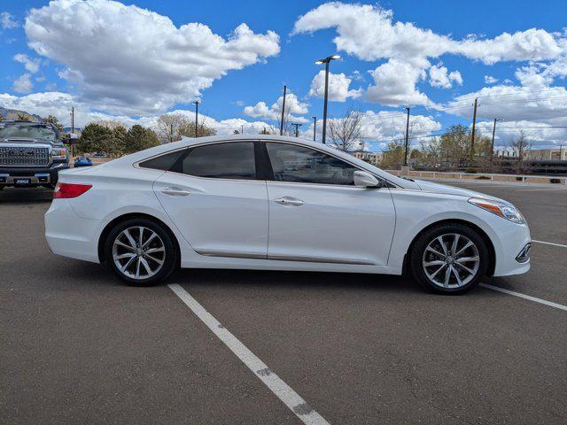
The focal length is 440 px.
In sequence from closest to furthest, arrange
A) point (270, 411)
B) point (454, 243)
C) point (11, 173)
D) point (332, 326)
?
point (270, 411) < point (332, 326) < point (454, 243) < point (11, 173)

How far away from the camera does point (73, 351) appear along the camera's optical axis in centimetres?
306

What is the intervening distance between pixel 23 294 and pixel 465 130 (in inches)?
3017

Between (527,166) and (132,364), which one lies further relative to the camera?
(527,166)

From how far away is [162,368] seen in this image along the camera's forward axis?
9.32 ft

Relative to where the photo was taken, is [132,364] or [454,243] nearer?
[132,364]

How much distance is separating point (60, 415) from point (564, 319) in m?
3.99

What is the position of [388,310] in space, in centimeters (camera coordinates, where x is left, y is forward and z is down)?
(-96, 398, 89)

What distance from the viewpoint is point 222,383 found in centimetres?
268

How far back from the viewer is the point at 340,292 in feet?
14.7

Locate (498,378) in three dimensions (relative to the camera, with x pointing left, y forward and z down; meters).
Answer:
(-1.38, 2.82, 1.07)

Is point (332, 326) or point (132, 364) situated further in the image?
point (332, 326)

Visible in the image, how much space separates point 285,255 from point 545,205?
13.5 metres

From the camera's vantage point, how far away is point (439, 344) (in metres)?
3.29

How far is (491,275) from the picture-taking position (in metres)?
4.43

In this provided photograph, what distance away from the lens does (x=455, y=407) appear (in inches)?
97.4

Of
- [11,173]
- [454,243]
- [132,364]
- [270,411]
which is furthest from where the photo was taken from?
[11,173]

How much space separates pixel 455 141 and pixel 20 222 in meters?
72.6

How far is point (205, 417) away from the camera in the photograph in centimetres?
233

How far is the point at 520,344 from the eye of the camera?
3322 millimetres

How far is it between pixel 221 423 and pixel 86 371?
42.0 inches

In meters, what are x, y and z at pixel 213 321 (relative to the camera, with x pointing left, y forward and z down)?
(0.58, 3.65, 0.91)

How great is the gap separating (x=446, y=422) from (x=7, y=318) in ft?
11.3
